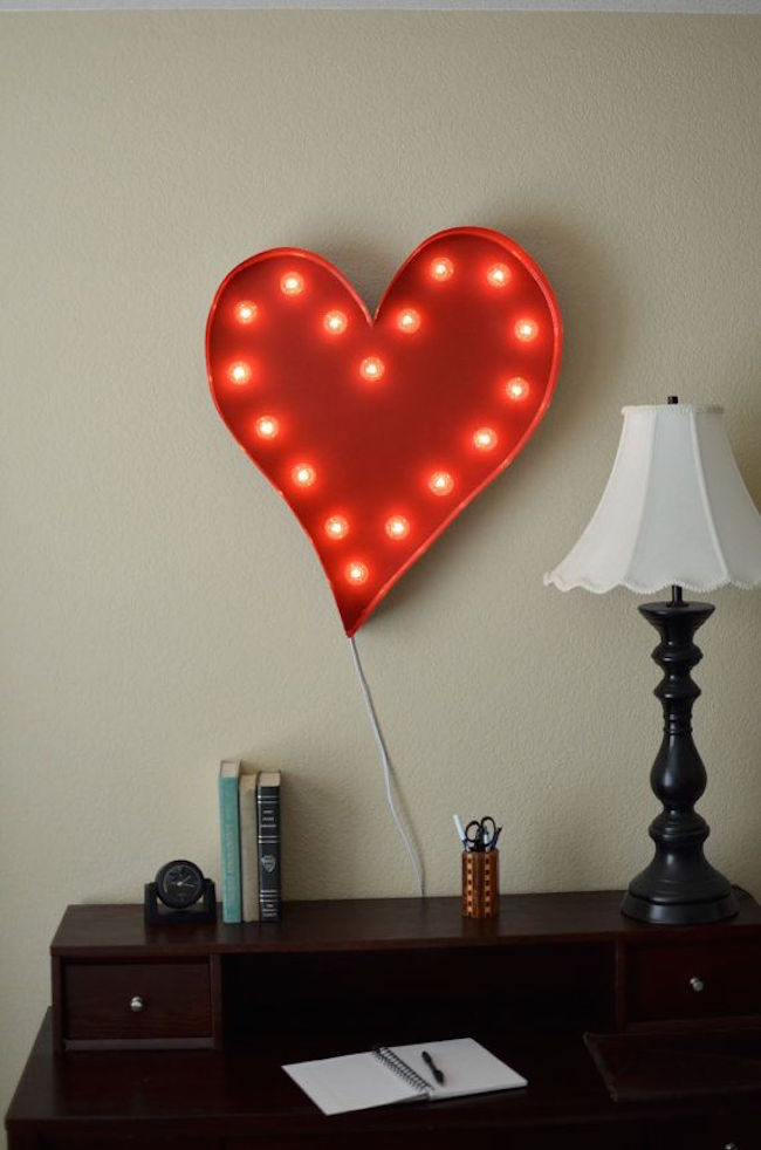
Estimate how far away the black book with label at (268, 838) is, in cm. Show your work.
Opposite edges: (268, 772), (268, 922)
Actual span across the line of sight ≈ 24.6 cm
Apparent span = 922 - 772 = 150 px
Focal length ≈ 1390 px
Distance = focal length · actual span / apparent span = 1390 · 24.6 / 150 = 228.0 cm
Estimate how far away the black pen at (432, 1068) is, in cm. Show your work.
Opposite edges: (423, 1050), (444, 1085)
Actual span across the line of sight ≈ 6.1 cm
Apparent span = √((444 - 423)² + (1085 - 1050)²) = 41 px
Distance = focal length · actual span / apparent span = 1390 · 6.1 / 41 = 206.8 cm
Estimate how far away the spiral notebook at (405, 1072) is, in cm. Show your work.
Opposite edges: (299, 1089), (503, 1061)
Actual span across the line of sight ≈ 30.6 cm
Apparent span = √((503 - 299)² + (1089 - 1061)²) = 206 px
Distance = focal length · actual span / apparent span = 1390 · 30.6 / 206 = 206.5 cm
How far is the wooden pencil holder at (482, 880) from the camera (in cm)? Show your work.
Opposite edges: (480, 851), (480, 921)
Actual span across the line of sight ≈ 11.5 cm
Apparent span = 921 - 851 = 70 px
Distance = focal length · actual span / apparent span = 1390 · 11.5 / 70 = 228.4 cm
